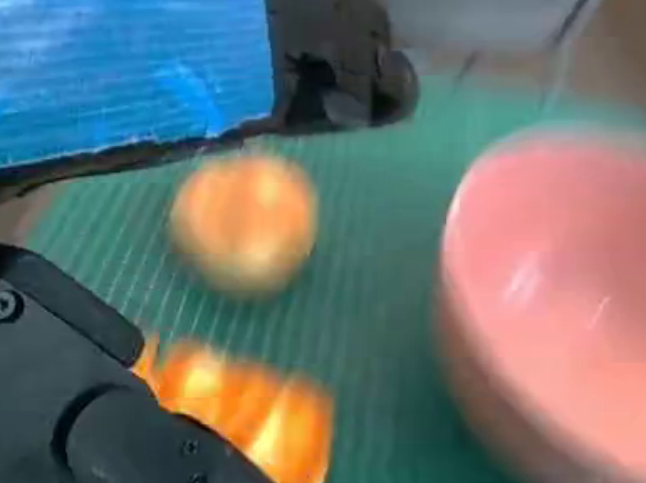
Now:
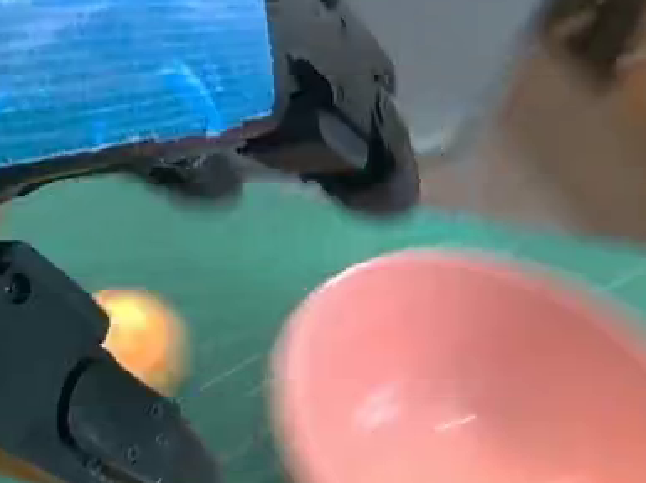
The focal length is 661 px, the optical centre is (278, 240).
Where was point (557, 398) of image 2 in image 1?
out of view
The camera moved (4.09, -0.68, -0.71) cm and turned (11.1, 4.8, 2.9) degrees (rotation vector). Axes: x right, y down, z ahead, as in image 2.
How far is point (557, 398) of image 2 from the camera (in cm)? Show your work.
Match in image 1: out of view, so can't triangulate
Estimated depth ≈ 34.8 cm
